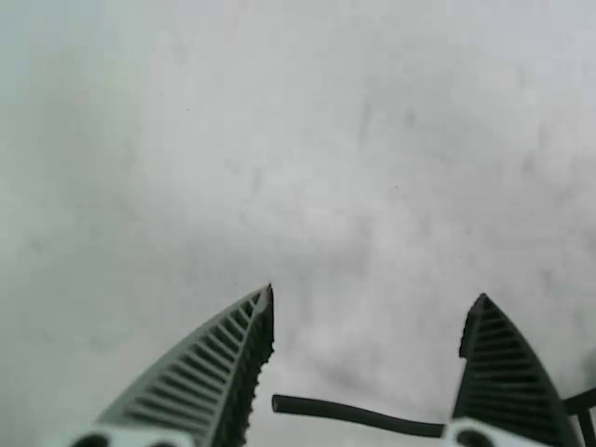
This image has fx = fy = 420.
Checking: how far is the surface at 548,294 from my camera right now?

0.148 metres

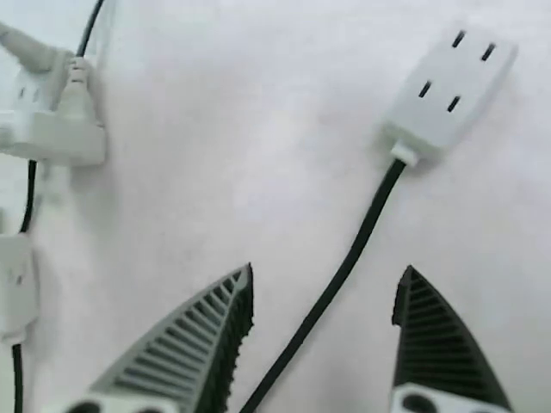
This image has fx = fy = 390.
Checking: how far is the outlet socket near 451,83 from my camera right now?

0.156 metres

